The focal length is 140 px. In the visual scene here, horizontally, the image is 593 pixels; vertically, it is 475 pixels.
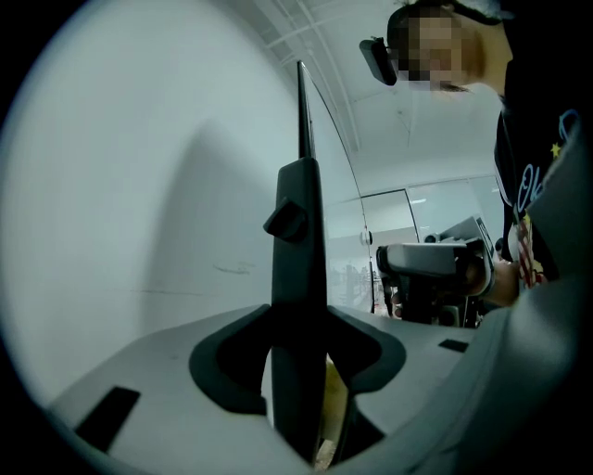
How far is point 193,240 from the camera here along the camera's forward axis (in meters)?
0.258

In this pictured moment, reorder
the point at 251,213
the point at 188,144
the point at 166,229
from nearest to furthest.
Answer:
the point at 166,229, the point at 188,144, the point at 251,213

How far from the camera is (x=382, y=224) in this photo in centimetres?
231.2

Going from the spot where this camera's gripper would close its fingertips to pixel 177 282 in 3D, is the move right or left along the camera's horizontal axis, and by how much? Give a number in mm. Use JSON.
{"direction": "left", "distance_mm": 238}

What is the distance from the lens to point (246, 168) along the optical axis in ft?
1.387

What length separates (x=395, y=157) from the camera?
1.953 m

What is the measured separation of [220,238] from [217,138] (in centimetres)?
30.1

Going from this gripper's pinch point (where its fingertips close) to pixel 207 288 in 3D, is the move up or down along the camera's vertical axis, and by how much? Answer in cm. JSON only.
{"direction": "down", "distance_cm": 6.0}

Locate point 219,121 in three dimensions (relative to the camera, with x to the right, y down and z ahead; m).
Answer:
(-0.247, -0.367, 0.337)

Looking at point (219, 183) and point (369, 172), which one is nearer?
point (219, 183)

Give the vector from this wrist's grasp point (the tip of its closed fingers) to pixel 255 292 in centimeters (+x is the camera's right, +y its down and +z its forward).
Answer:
(-12.4, 10.5, 25.7)

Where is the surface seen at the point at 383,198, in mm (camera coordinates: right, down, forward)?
(1466, -645, 2112)

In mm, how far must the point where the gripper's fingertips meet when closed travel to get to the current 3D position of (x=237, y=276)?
283

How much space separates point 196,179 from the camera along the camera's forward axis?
0.278 m

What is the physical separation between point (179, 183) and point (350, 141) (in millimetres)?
2612

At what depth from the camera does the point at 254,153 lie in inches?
18.14

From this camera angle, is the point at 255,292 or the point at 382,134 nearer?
the point at 255,292

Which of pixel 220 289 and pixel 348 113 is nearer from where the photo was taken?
pixel 220 289

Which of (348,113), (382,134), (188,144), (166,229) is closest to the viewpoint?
(166,229)

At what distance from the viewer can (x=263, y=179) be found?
479 millimetres

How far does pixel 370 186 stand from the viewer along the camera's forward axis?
2099 mm

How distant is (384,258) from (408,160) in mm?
2890

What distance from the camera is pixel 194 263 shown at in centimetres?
25.2

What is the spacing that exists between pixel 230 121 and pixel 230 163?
0.185 meters

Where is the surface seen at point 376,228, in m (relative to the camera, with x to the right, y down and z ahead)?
(1.478, -0.136, 2.381)

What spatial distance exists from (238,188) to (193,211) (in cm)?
15.7

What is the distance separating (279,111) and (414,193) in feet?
8.275
